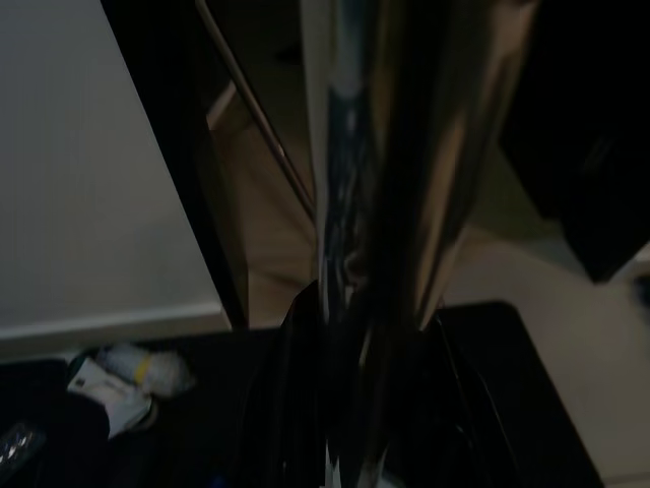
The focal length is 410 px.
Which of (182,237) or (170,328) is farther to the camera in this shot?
(170,328)

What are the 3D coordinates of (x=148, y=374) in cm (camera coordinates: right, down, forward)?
(-30.4, 21.7, 70.6)

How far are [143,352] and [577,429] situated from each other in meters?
0.796

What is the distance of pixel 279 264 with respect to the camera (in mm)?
922

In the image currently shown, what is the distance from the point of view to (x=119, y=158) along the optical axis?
0.497 metres

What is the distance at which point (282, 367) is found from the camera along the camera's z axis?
68mm

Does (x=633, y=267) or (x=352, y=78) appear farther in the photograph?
(x=633, y=267)

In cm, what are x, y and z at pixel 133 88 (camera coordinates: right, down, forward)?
(-20.5, -17.1, 43.6)

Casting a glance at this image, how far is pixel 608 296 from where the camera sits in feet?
2.945

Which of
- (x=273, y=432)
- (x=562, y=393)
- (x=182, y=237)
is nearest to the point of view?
(x=273, y=432)

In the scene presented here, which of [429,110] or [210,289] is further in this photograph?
[210,289]

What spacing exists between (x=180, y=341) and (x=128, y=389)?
12.7cm

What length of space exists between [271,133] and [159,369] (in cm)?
45.9

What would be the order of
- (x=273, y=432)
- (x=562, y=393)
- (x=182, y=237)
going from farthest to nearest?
(x=562, y=393)
(x=182, y=237)
(x=273, y=432)

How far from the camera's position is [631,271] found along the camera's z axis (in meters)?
0.887

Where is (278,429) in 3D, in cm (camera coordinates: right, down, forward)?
(-0.7, 2.8, 6.3)

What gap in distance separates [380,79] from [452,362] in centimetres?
5.2

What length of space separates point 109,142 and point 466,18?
1.636 ft

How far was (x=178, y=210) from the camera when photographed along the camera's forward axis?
0.576 meters

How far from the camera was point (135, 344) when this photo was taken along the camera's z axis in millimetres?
779

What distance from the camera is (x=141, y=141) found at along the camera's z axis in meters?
0.485

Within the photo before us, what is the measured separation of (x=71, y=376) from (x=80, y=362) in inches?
1.04

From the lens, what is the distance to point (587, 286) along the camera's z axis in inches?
35.73
